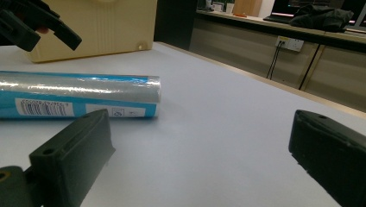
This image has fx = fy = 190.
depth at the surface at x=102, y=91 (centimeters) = 23.5
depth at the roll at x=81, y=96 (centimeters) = 23.0
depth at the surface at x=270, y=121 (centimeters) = 30.4
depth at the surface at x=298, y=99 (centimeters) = 38.8
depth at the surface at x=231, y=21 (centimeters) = 164.1
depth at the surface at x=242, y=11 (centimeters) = 189.7
